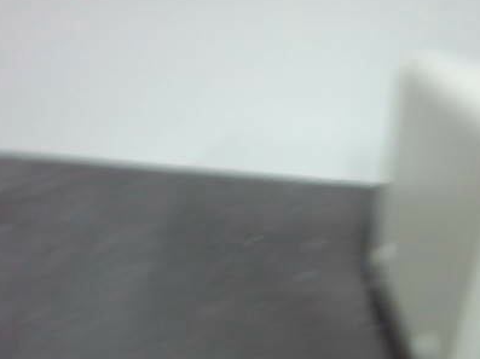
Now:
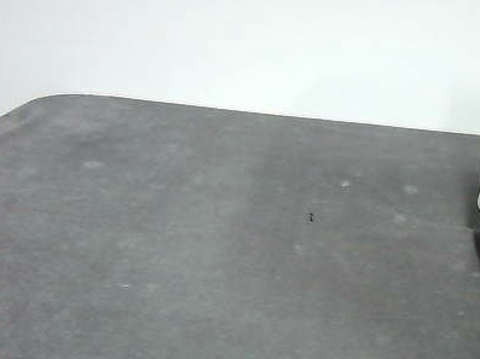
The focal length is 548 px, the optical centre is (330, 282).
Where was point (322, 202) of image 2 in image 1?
[231, 261]
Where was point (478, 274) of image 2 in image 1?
[376, 327]
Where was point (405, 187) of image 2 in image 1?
[308, 242]
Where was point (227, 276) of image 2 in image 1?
[141, 346]
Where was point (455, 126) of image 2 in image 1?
[355, 175]
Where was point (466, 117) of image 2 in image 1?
[364, 168]
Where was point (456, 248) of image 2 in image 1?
[357, 302]
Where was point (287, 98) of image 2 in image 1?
[193, 151]
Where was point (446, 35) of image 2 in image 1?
[342, 95]
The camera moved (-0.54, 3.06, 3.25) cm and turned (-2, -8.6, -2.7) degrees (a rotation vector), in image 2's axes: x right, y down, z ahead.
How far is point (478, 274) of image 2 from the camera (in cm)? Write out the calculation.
Match in image 1: (376, 327)
Lens distortion: small
With the camera's turn undone = (376, 327) rotated by (2, 8.6, 2.7) degrees = (459, 313)
Parallax in y = 313 - 274 = 39 px
Pixels from centre = 313 - 282 = 31 px
Depth = (focal length * move down - pixels from centre * move ahead) / parallax = (548 * 3.06 - 31 * 3.25) / 39 = (1676.88 - 100.75) / 39 = 1576.13 / 39 = 40.4 cm
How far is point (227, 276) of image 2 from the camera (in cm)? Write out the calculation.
Match in image 1: (141, 346)
Lens distortion: small
With the camera's turn undone = (141, 346) rotated by (2, 8.6, 2.7) degrees = (227, 318)
Parallax in y = 318 - 276 = 42 px
Pixels from centre = 318 - 282 = 36 px
Depth = (focal length * move down - pixels from centre * move ahead) / parallax = (548 * 3.06 - 36 * 3.25) / 42 = (1676.88 - 117) / 42 = 1559.88 / 42 = 37.1 cm
